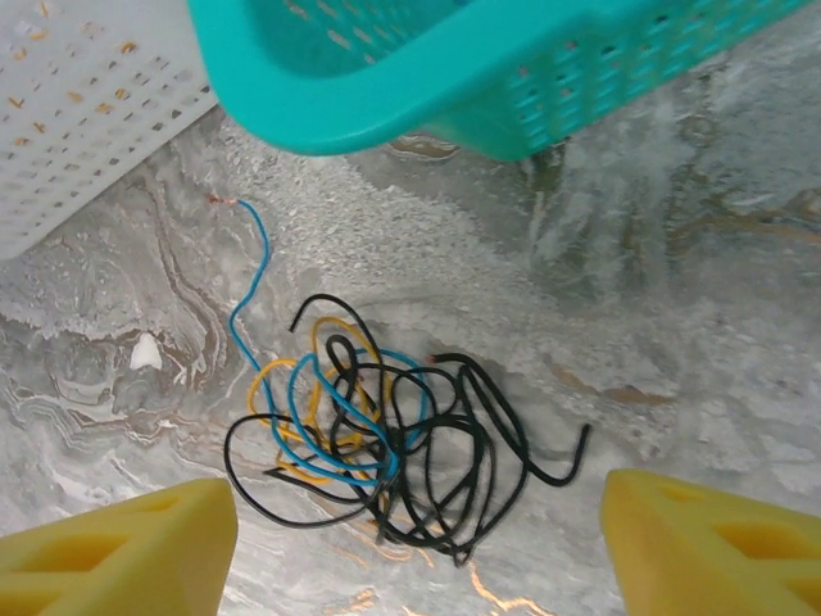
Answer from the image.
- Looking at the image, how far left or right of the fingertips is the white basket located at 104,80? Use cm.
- For the white basket located at 104,80: 11.6 cm to the left.
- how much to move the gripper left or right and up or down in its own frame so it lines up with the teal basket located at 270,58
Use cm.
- Aligning the claw with the teal basket located at 270,58 in the gripper's frame takes 2.7 cm to the left and 7.4 cm up.
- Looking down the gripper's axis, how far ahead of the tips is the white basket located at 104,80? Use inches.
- The white basket located at 104,80 is 5.3 in ahead.
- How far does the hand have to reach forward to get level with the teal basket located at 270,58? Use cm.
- Roughly 3.2 cm.
